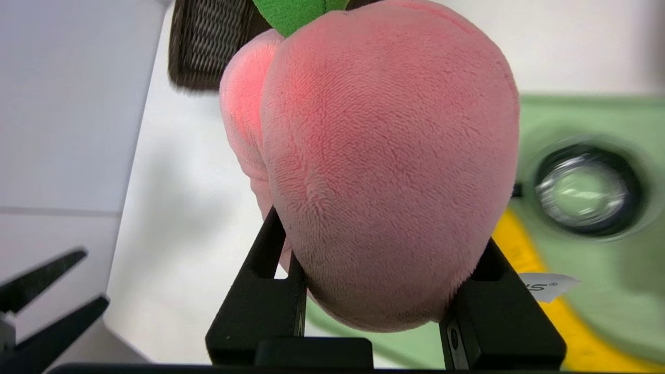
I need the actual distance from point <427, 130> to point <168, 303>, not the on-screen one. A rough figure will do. 57 cm
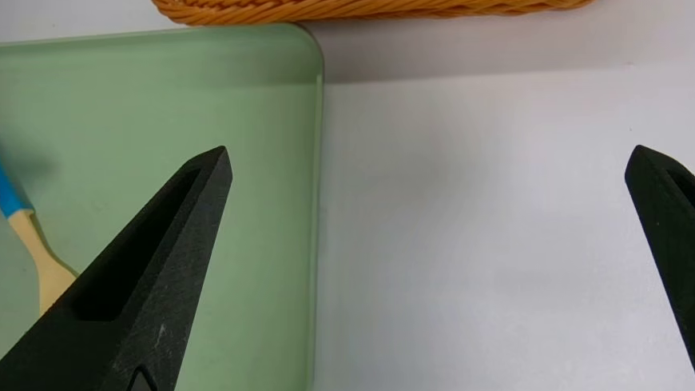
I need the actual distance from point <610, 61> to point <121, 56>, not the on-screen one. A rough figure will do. 34 cm
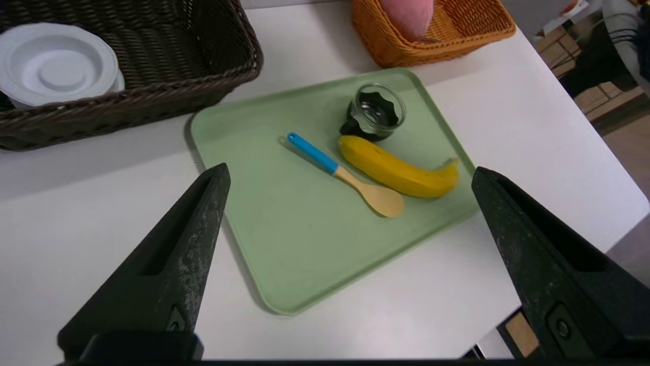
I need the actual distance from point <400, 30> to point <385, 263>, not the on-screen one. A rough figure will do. 34 cm
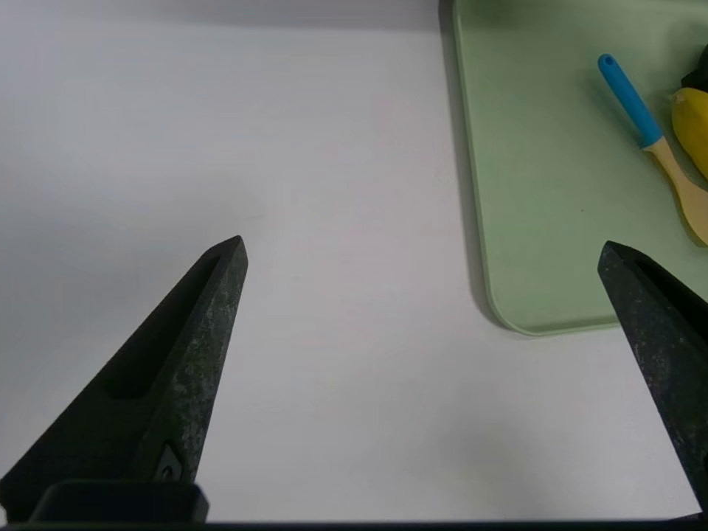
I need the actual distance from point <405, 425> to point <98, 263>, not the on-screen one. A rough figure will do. 21 cm
